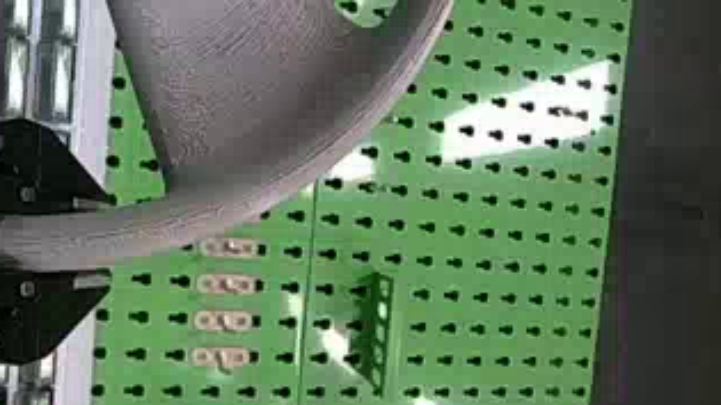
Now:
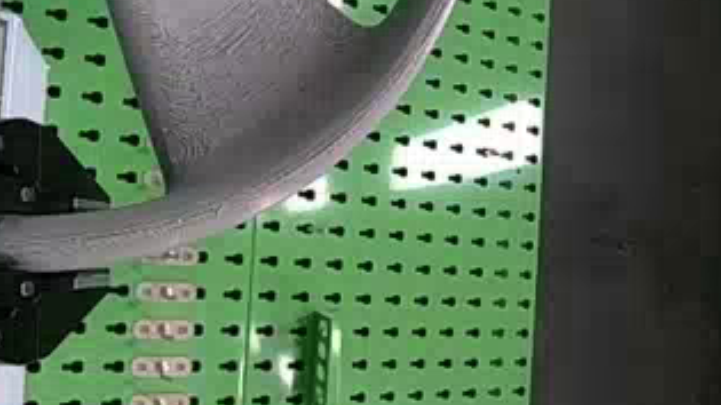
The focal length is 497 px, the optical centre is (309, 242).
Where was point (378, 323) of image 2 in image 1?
[439, 286]
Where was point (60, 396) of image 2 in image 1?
[127, 345]
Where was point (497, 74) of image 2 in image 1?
[575, 27]
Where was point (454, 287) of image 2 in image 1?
[519, 252]
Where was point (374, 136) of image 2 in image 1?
[439, 92]
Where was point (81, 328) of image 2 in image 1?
[146, 279]
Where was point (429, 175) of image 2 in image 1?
[496, 134]
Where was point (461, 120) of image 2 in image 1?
[533, 76]
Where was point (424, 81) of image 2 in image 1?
[495, 35]
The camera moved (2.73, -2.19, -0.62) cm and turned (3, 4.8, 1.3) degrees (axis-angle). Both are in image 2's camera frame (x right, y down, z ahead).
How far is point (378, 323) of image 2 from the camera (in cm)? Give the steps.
Same point in image 1: (439, 286)
Lens distortion: small
Corrected for the turn = (439, 286) rotated by (-3, -4.8, -1.3) degrees = (397, 309)
Disparity in x = 397 - 378 = 19 px
Pixels from centre = 397 - 309 = 88 px
Depth = (focal length · move right - pixels from centre · move ahead) / disparity = (497 · 2.73 - 88 · (-0.62)) / 19 = (1356.81 - (-54.56)) / 19 = 1411.37 / 19 = 74.3 cm
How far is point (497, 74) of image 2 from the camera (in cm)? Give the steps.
Same point in image 1: (575, 27)
Lens distortion: small
Corrected for the turn = (575, 27) rotated by (-3, -4.8, -1.3) degrees = (515, 60)
Disparity in x = 515 - 497 = 18 px
Pixels from centre = 515 - 309 = 206 px
Depth = (focal length · move right - pixels from centre · move ahead) / disparity = (497 · 2.73 - 206 · (-0.62)) / 18 = (1356.81 - (-127.72)) / 18 = 1484.53 / 18 = 82.5 cm
